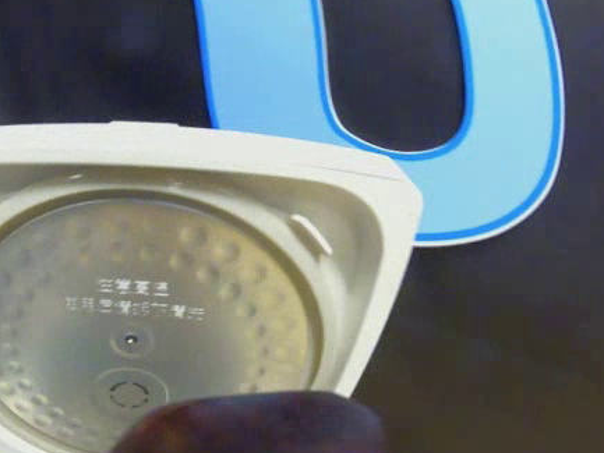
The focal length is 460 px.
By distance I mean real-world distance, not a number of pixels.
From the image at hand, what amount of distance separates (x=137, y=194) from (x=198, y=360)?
0.101 metres

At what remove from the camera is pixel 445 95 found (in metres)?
0.310

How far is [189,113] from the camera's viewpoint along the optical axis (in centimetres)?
40.2

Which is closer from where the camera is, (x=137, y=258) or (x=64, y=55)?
(x=137, y=258)

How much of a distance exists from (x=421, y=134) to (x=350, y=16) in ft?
0.362

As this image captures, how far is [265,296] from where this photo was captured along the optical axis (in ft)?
0.656

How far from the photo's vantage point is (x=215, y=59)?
361 millimetres

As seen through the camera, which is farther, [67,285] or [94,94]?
[94,94]

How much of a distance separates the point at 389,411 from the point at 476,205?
26.5 cm

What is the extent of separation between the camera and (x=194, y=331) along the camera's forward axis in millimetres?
201

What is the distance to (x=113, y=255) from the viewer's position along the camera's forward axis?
0.177 m

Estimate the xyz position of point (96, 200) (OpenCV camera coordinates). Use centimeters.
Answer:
(-8.0, -1.3, 16.4)

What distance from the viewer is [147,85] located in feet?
1.277

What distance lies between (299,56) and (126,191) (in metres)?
0.230

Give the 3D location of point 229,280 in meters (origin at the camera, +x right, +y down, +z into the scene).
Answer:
(-0.032, 0.027, 0.194)

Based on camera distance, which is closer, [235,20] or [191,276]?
[191,276]

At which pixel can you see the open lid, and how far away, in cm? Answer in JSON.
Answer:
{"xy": [141, 297], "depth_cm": 18.9}

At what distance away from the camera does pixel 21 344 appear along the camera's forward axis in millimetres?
189
